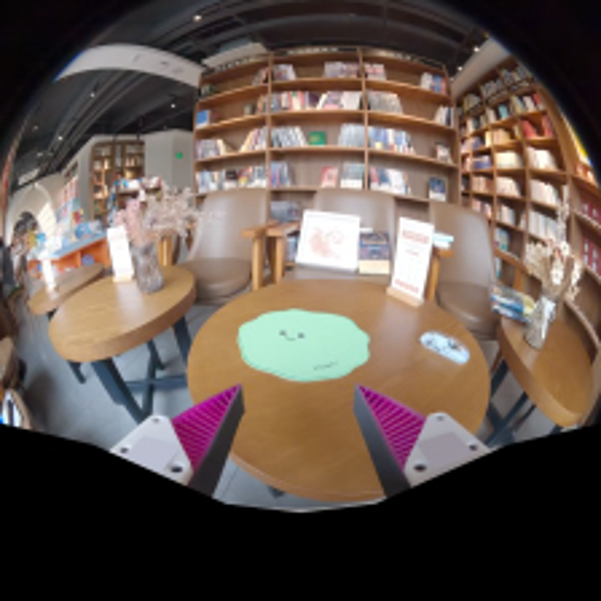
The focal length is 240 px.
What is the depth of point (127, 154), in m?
3.62
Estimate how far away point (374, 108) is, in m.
1.43
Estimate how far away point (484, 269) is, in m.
1.01
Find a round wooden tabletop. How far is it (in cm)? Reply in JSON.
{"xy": [309, 403], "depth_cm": 30.4}
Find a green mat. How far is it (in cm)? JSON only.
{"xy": [301, 342], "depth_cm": 43.6}
